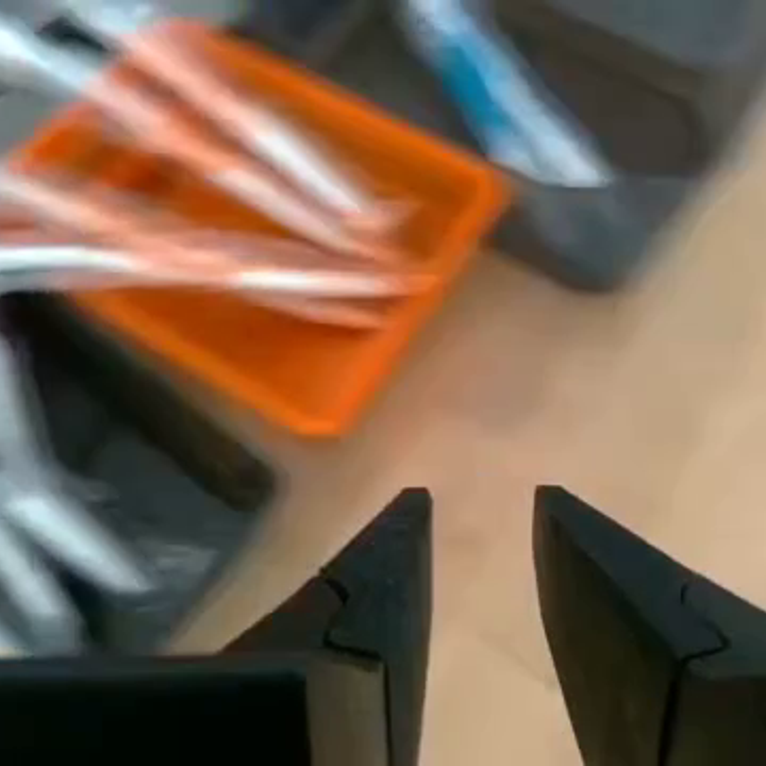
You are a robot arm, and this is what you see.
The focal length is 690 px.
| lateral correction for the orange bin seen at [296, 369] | Left. |
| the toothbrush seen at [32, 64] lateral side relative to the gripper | Left. |
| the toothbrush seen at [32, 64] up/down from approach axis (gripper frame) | 81 millimeters up. |
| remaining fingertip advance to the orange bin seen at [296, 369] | 154 millimeters. |
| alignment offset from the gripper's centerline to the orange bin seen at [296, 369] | 55 millimeters left, 27 millimeters down. |
